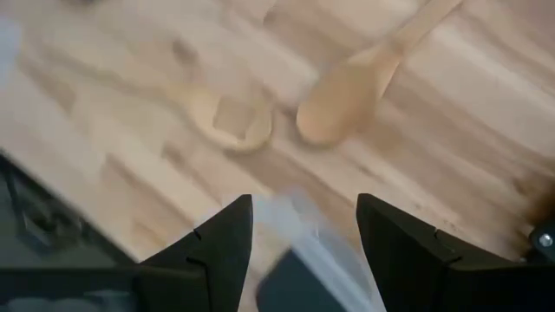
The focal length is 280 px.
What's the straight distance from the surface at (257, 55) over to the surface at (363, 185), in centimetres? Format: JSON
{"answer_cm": 17.5}
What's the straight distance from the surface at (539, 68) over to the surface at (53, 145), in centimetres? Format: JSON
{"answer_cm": 54.3}
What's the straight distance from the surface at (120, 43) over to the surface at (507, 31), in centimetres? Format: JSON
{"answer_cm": 39.8}
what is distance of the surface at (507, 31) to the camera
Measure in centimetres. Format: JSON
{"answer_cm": 24.9}
